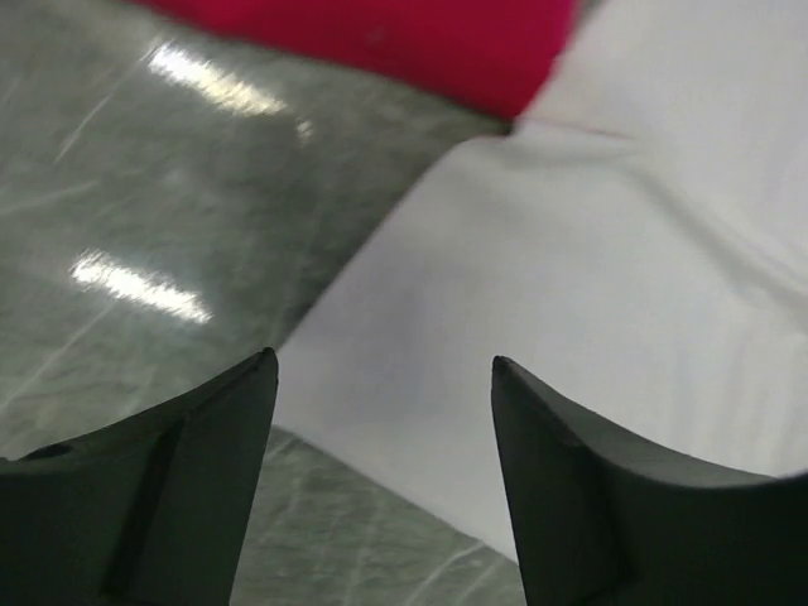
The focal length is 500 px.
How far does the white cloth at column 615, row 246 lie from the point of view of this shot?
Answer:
~256mm
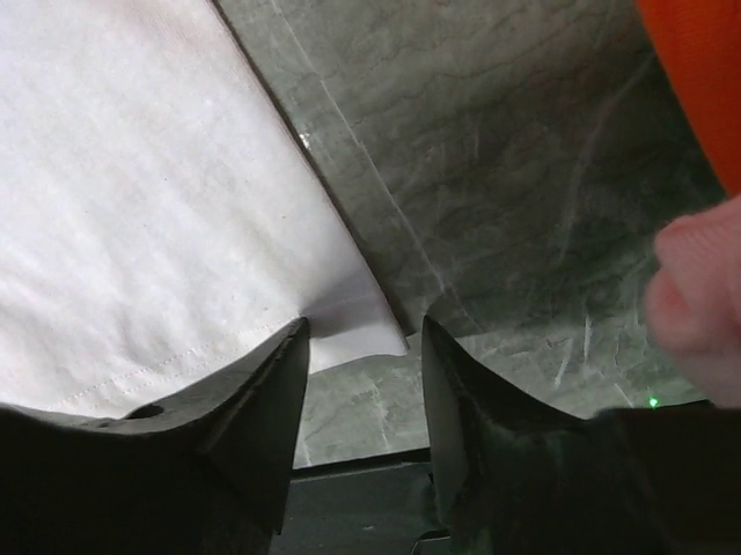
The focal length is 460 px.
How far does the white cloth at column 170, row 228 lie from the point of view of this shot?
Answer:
~135mm
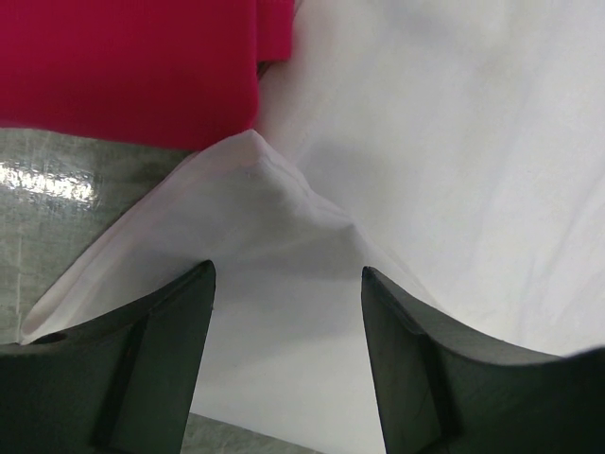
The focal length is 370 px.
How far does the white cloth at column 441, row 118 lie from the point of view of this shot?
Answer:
~160mm
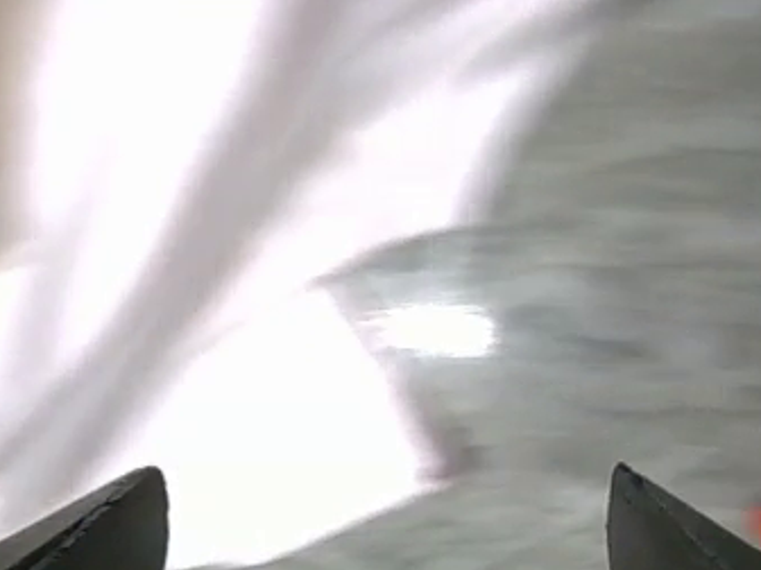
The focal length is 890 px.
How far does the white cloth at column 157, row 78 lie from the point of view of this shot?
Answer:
~211mm
